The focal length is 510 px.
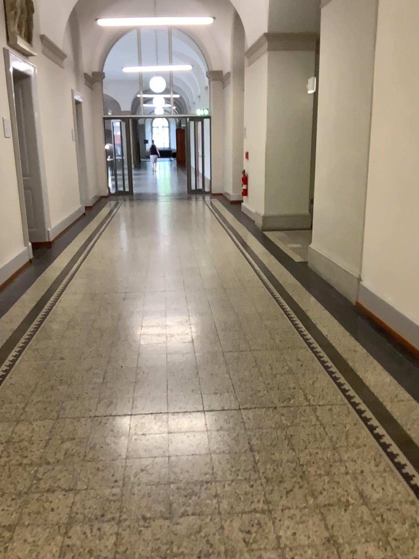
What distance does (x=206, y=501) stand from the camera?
2.15 m

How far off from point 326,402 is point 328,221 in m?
2.41

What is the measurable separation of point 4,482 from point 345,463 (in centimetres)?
154

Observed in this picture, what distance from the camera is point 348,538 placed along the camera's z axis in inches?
77.1

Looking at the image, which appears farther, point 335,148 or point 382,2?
point 335,148

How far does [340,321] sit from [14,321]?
2700mm

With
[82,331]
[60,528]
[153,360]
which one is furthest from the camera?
[82,331]

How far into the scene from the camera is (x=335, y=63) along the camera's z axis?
4566 millimetres

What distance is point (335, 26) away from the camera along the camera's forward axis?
453 cm

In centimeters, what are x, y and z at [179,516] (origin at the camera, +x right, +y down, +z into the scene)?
(-12, 95, 207)

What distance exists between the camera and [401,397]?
119 inches

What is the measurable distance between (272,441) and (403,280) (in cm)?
184

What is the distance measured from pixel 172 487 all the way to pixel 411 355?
2095mm

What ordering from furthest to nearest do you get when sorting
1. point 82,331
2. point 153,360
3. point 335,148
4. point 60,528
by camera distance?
point 335,148, point 82,331, point 153,360, point 60,528

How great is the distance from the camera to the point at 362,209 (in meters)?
4.49

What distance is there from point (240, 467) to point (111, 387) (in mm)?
1088

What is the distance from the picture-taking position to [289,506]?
2124mm

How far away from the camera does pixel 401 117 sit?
3.66 meters

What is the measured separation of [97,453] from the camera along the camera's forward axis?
248cm

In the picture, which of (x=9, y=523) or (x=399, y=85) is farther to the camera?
(x=399, y=85)

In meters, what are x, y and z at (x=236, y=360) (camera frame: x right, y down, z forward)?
(0.18, 0.56, 3.54)

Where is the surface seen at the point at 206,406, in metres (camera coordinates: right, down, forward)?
(-0.02, 0.72, 2.92)
